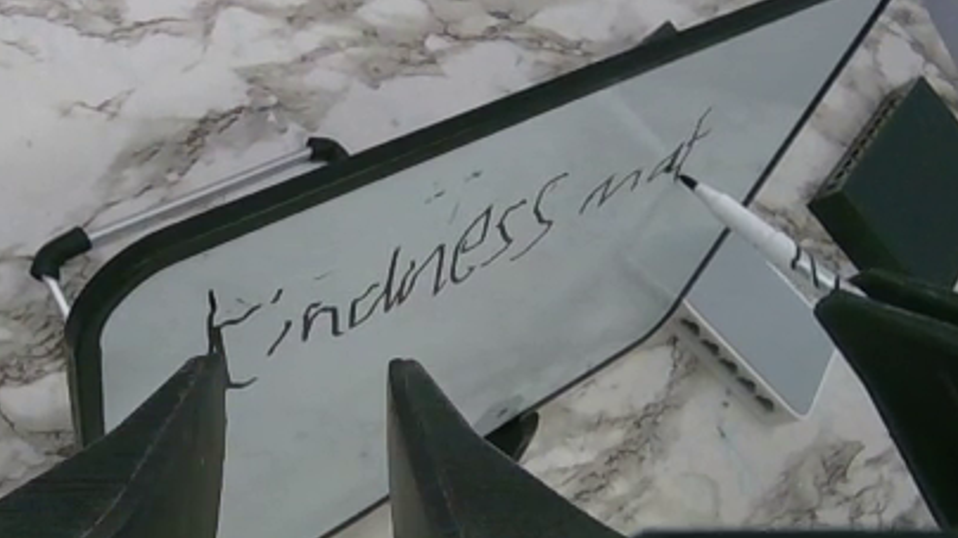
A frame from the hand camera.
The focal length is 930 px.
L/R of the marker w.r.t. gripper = right
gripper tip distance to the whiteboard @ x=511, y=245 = 127 millimeters
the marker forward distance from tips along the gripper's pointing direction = 115 millimeters
